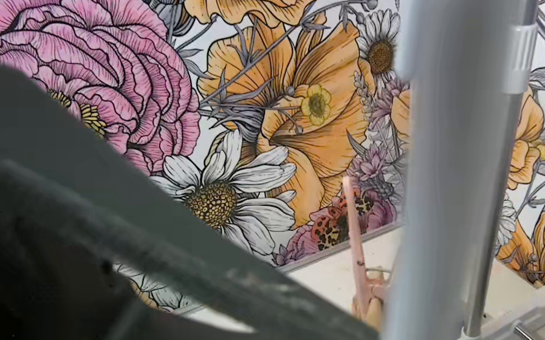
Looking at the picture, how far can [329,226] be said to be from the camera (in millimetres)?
853

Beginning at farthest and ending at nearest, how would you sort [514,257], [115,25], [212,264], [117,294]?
1. [514,257]
2. [115,25]
3. [117,294]
4. [212,264]

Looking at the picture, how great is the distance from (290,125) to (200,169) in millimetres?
168

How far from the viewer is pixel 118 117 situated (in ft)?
2.160

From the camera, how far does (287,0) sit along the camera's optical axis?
68.0 centimetres

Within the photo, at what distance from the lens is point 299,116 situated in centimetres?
75.0

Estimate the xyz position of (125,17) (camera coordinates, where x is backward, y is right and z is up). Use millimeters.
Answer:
(-623, -178, 173)

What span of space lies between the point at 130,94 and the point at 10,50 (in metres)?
0.129

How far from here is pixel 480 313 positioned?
0.463 m

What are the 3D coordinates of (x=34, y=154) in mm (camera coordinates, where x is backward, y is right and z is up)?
(-78, -37, 1)

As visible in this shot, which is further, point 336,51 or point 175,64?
point 336,51

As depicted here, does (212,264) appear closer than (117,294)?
Yes

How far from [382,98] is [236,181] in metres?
0.312

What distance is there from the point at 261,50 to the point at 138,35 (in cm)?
17.0

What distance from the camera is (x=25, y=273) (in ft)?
0.296

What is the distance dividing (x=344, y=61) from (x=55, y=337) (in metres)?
0.699

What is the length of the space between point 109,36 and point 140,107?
0.087 metres

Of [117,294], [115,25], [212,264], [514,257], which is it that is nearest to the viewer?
[212,264]

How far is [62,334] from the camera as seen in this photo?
0.099 meters

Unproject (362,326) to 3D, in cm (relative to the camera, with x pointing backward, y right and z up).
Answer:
(-7.0, 1.6, -2.7)

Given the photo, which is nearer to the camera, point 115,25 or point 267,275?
point 267,275

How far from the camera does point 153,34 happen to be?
25.19 inches

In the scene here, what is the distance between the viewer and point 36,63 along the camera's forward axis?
611mm
